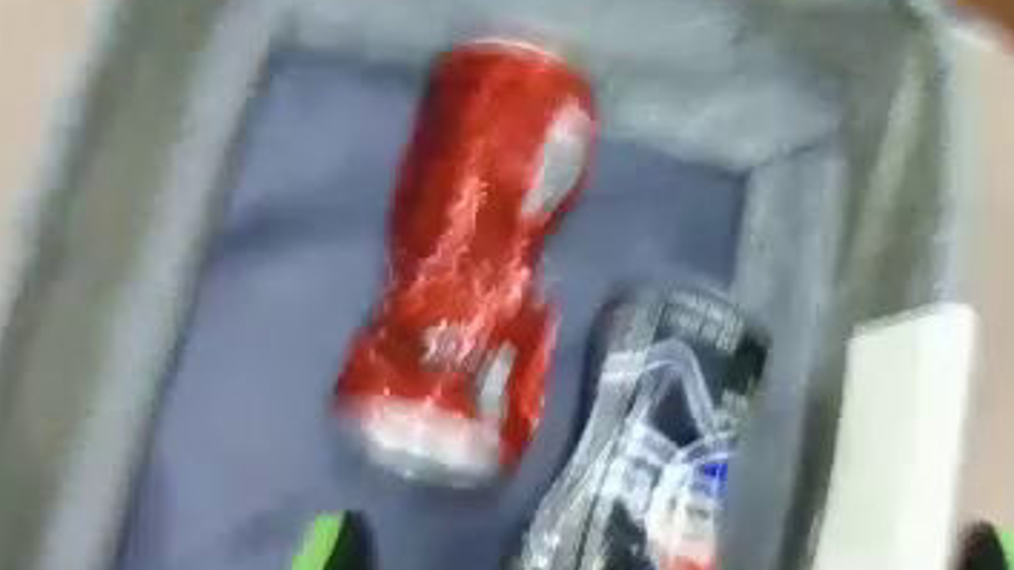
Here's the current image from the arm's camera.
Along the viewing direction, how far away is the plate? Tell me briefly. I don't see any plate in this image.
